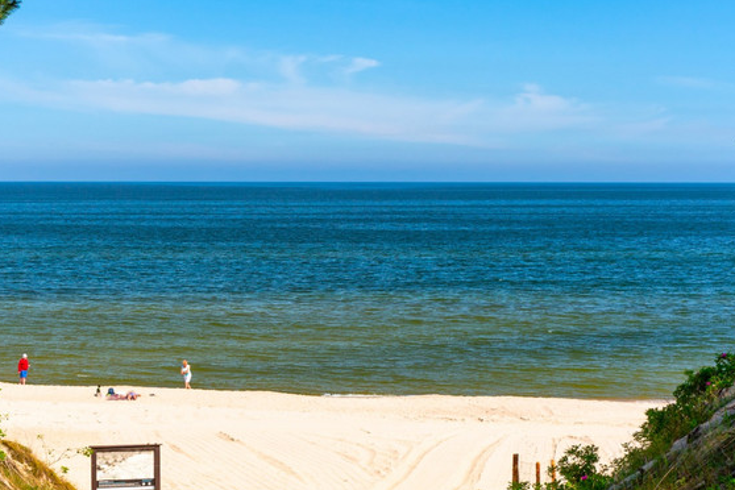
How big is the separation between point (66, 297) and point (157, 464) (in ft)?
148

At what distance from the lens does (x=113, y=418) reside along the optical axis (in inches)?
1094

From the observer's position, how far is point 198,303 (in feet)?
186

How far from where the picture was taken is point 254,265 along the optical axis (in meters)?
79.8

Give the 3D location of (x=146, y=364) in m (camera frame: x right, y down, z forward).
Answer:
(-9.33, 4.95, 39.50)

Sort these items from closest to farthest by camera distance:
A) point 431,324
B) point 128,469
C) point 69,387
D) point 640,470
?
point 640,470 < point 128,469 < point 69,387 < point 431,324

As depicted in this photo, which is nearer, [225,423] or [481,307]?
[225,423]

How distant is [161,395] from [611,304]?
31852 millimetres

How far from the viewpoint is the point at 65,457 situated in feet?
75.2

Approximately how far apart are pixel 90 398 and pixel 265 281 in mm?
36800

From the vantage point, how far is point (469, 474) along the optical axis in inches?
961

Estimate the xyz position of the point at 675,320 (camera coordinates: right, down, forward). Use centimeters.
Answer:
(1653, 398, 4938)

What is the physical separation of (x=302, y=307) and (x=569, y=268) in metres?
30.4

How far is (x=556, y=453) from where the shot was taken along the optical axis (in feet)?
86.2

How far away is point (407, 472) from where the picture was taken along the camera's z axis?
971 inches

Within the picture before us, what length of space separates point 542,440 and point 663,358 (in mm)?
14340

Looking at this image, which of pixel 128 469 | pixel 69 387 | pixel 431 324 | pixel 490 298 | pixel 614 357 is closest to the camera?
pixel 128 469

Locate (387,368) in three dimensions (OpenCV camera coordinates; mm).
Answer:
(885, 5189, 39847)

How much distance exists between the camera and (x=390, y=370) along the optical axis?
39.4 meters

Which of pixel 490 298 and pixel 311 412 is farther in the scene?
pixel 490 298

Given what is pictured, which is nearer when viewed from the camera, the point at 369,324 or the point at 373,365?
the point at 373,365

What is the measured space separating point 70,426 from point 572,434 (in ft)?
48.2

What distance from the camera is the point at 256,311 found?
5416 centimetres
